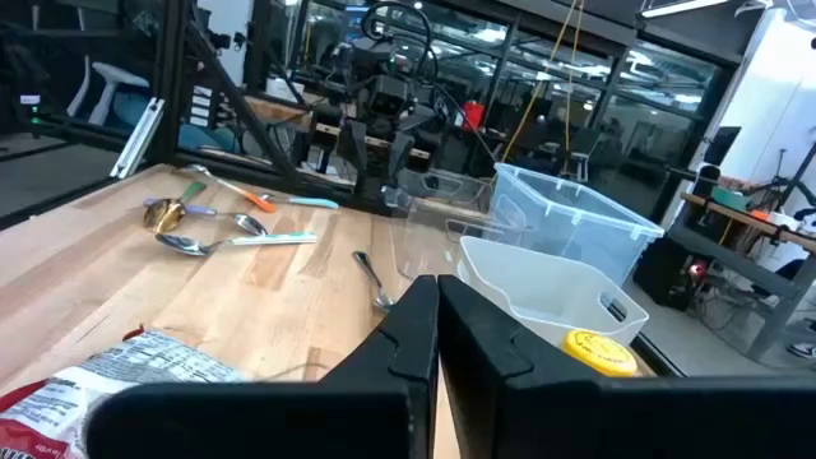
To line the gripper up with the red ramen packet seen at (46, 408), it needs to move 20.3 centimetres to the left.
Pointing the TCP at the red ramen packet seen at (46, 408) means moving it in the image down.
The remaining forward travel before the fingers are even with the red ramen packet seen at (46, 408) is 7.4 centimetres.
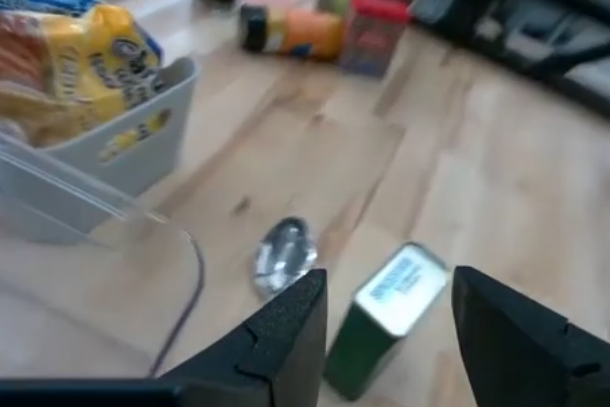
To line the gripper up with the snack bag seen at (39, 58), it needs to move 17.0 centimetres to the left.
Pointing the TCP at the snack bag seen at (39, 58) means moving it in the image up.
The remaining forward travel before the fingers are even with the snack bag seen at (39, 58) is 13.5 centimetres.
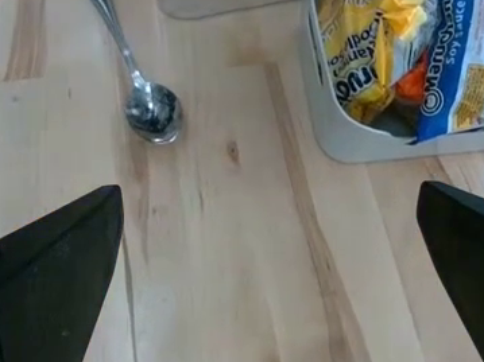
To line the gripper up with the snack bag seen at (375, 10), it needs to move 6.6 centimetres to the right.
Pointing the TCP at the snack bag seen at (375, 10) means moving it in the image up.
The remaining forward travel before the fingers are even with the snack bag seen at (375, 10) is 16.1 centimetres.
